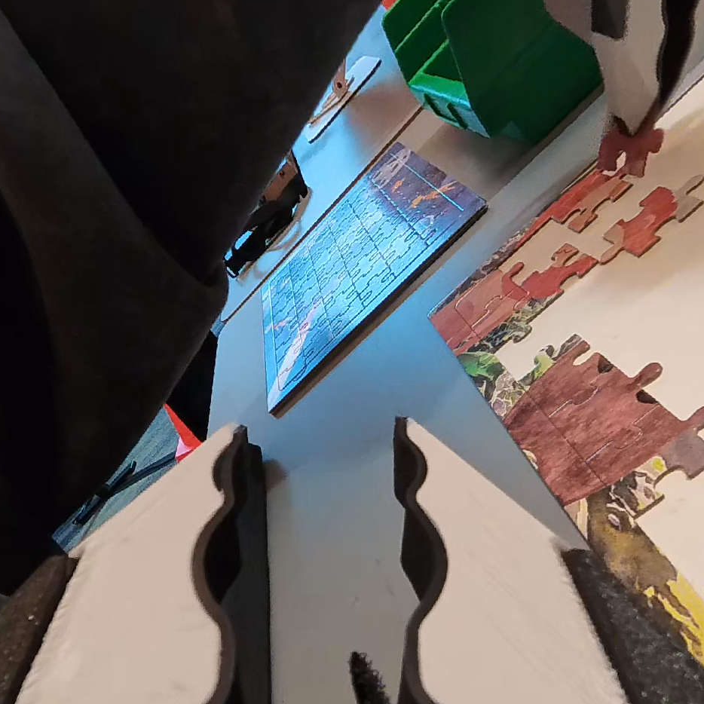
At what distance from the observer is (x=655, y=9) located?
280 millimetres

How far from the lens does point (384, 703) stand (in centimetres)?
20.4

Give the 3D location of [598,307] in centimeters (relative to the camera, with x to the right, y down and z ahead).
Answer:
(11.0, -1.5, 28.6)

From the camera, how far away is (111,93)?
0.985 feet

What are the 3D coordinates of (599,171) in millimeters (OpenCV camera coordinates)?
(134, -90, 365)

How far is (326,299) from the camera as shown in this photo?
54.8 centimetres

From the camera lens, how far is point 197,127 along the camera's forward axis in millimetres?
312

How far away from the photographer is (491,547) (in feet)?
0.297

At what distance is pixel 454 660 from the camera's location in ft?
0.227

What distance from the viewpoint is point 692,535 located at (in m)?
0.176

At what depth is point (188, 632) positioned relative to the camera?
0.073 metres

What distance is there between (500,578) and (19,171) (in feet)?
0.924

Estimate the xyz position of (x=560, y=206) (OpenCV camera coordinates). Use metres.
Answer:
(0.116, -0.073, 0.370)
